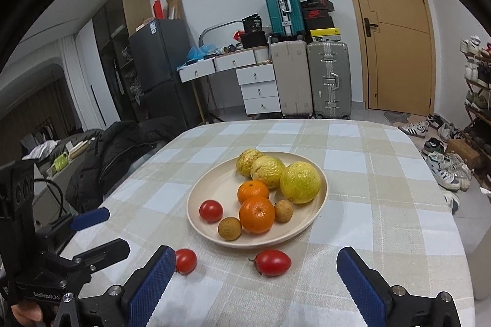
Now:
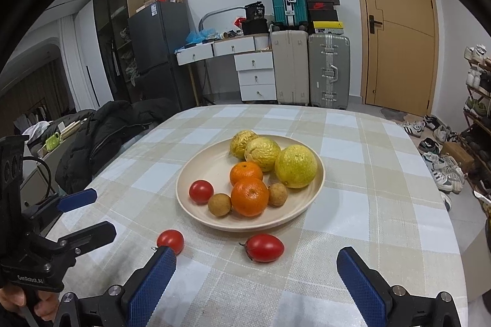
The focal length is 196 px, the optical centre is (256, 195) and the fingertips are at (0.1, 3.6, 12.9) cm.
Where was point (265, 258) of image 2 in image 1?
[273, 272]
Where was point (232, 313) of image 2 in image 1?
[244, 324]
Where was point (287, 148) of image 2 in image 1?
[290, 166]
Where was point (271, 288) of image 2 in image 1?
[280, 300]
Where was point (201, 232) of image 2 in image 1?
[212, 250]
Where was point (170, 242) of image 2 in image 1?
[183, 260]
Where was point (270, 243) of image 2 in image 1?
[278, 257]
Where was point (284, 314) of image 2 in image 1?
[293, 323]
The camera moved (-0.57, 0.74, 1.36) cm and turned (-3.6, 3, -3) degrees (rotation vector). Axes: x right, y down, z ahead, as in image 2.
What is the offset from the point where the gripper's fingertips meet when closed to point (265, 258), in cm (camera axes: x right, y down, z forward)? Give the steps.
In image 1: (273, 272)
Lens distortion: small
With the camera's turn undone = (273, 272) rotated by (3.6, -3, 3) degrees = (259, 258)
Parallax in x = 259 - 265 = -6 px, too small to triangulate
Depth by eye ~ 20.0 cm
Right of the camera ~ 0.9 cm
Down from the camera ~ 6.7 cm
Offset = (right, down, depth) - fingertips = (0.9, 6.7, 20.0) - (0.1, 3.6, 12.9) = (0.8, 3.1, 7.1) cm
Would the fingertips close on that exact spot? no
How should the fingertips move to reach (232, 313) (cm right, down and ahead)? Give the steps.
In image 1: (244, 324)
Lens distortion: too large to triangulate
Depth by eye ~ 17.2 cm
Right of the camera ~ -2.4 cm
Down from the camera ~ 12.0 cm
Offset = (right, down, depth) - fingertips = (-2.4, 12.0, 17.2) - (0.1, 3.6, 12.9) = (-2.5, 8.4, 4.3) cm
Would the fingertips close on that exact spot? no
